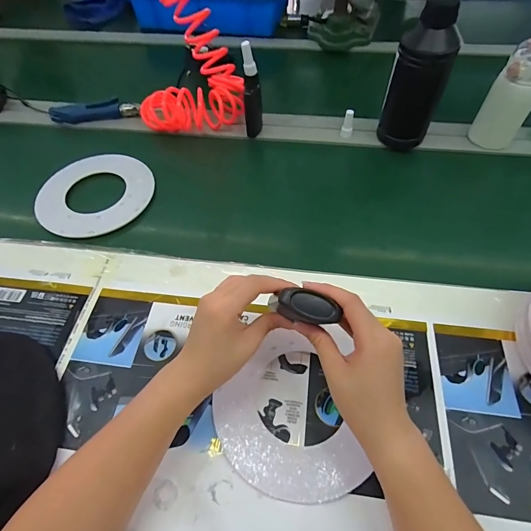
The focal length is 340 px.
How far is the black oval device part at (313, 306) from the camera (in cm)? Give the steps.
Opposite edges: (277, 301), (343, 312)
Physical size ≈ 5.6 cm
Size in the image = √((343 − 277)² + (312 − 301)²) = 67 px
Distance = focal length × physical size / size in the image = 340 × 5.6 / 67 = 28.4 cm
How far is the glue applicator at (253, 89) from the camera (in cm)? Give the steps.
Opposite edges: (249, 41), (254, 138)
Physical size ≈ 17.4 cm
Size in the image = √((254 − 249)² + (138 − 41)²) = 97 px
Distance = focal length × physical size / size in the image = 340 × 17.4 / 97 = 61.0 cm
